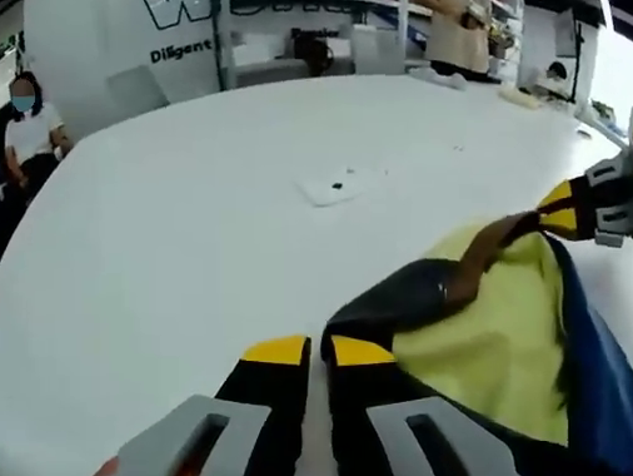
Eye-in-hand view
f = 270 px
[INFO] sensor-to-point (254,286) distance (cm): 17
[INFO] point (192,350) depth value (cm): 14
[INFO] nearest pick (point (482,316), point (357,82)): point (482,316)
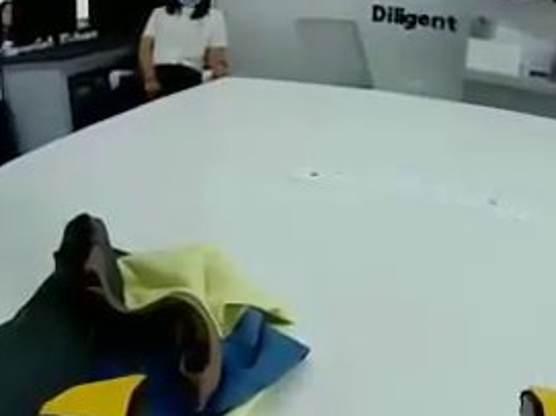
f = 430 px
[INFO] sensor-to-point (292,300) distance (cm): 33
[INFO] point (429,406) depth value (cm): 23
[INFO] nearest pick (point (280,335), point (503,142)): point (280,335)
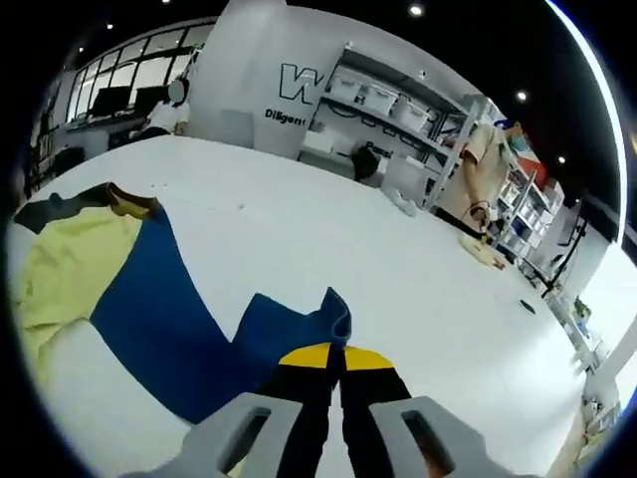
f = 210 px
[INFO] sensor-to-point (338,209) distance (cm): 54
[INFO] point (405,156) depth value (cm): 186
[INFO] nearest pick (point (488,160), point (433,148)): point (488,160)
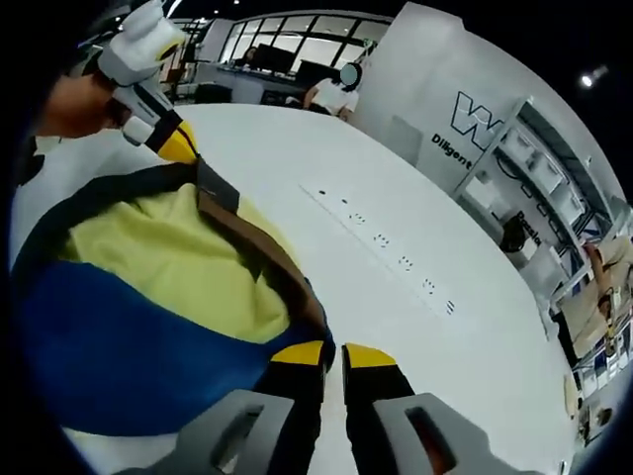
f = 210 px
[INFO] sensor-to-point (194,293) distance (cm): 12
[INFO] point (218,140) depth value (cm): 28
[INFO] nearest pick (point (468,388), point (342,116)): point (468,388)
